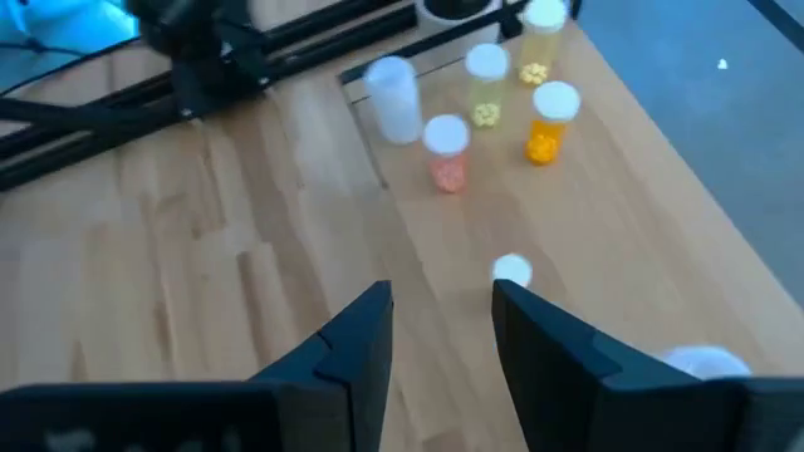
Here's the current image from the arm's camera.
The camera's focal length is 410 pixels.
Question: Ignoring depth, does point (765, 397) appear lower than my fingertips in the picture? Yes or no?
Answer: Yes.

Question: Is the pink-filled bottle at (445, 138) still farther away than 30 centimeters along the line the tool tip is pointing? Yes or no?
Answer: No.

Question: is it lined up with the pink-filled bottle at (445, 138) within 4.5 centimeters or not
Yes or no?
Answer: Yes.

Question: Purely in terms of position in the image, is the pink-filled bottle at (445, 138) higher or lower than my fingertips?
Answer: Higher.

